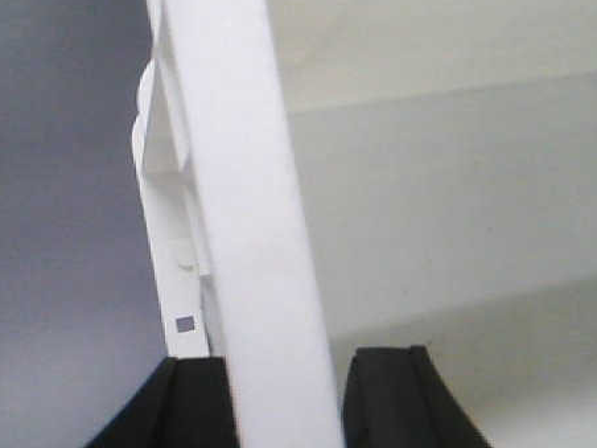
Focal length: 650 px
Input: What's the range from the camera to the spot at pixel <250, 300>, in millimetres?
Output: I'd say 85mm.
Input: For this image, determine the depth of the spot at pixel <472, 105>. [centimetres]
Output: I'd say 35.6cm.
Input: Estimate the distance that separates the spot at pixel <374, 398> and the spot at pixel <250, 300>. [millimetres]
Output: That's roughly 23mm.
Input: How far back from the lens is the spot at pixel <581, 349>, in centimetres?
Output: Its depth is about 34.8cm.
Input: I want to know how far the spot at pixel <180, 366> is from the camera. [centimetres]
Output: It's roughly 10.4cm from the lens.
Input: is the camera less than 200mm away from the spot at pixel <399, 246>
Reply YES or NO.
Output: NO.
